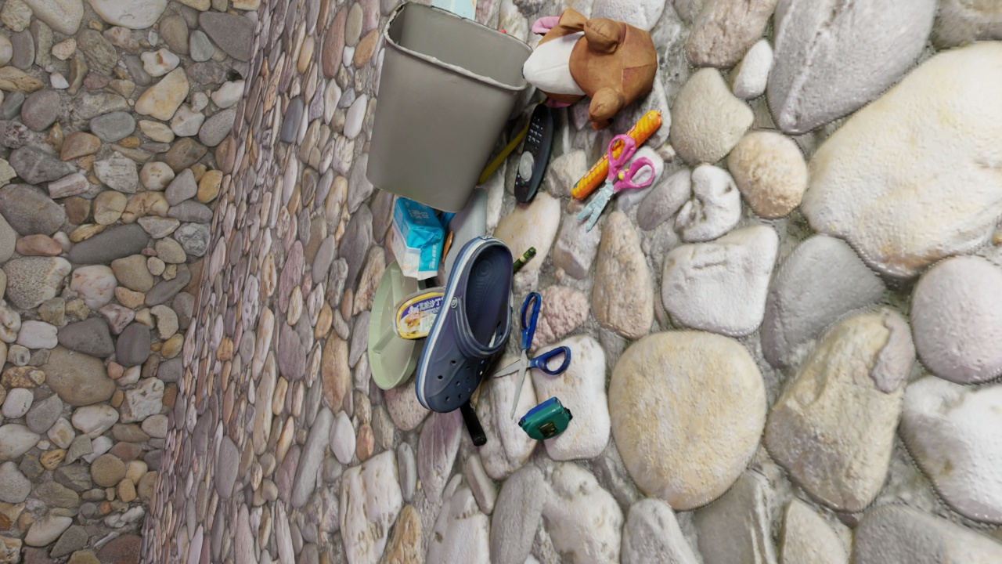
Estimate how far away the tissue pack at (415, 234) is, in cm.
114.8
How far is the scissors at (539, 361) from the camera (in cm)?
93.5
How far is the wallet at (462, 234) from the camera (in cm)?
108.0
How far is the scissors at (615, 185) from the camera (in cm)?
84.8
